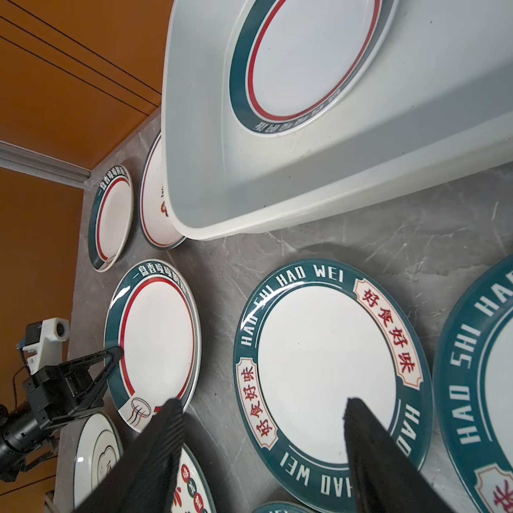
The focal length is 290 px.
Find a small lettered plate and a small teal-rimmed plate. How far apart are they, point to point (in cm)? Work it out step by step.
Small lettered plate: pixel (110, 214), depth ~ 60.6 cm
Small teal-rimmed plate: pixel (307, 47), depth ~ 30.2 cm
Offset in the image plane ~ 38.8 cm
Depth offset = 60.6 - 30.2 = 30.4 cm
Total distance = sqrt(offset in the image plane**2 + depth offset**2) = sqrt(38.8**2 + 30.4**2) = 49.3 cm
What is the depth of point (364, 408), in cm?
8.5
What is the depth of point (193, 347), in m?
0.343
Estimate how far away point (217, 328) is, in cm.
34.8
